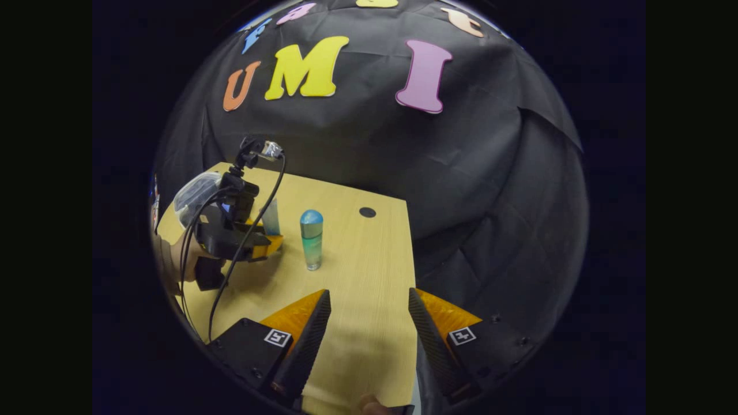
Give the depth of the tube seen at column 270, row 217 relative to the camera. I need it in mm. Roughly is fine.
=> about 335 mm
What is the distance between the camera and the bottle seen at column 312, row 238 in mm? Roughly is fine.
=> about 331 mm
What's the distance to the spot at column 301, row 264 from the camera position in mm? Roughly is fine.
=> about 424 mm
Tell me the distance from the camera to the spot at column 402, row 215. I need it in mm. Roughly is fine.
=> about 663 mm
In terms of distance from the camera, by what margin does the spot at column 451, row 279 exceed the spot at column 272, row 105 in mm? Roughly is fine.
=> about 429 mm
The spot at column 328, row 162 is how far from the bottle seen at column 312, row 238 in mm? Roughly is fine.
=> about 470 mm
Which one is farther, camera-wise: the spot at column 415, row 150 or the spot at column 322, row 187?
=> the spot at column 322, row 187
